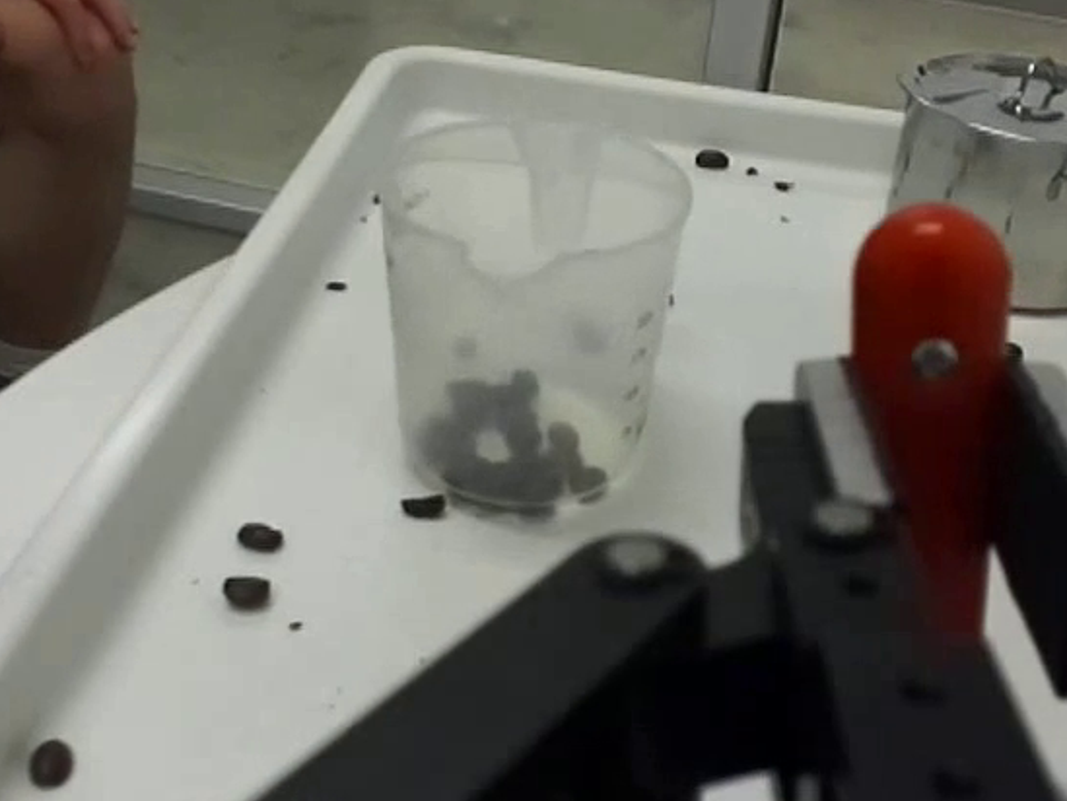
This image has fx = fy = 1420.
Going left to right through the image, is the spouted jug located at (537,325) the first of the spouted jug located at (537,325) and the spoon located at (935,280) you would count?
yes
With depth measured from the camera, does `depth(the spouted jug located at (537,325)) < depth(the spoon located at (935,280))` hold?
no
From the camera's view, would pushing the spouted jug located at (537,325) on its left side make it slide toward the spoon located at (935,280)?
yes
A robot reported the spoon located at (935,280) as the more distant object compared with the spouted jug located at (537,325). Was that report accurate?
no
